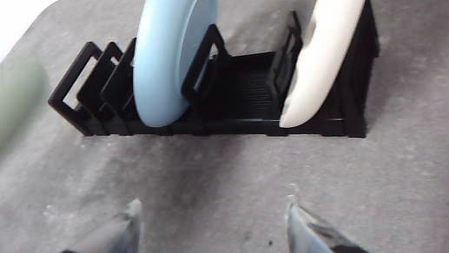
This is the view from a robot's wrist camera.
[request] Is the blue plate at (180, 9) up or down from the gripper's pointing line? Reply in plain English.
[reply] To aim directly at the blue plate at (180, 9), the end effector must shift, in its own frame, up.
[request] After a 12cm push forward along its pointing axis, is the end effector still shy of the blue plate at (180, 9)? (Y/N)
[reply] Y
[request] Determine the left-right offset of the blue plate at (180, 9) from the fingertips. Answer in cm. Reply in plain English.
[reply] For the blue plate at (180, 9): 3.1cm to the left.
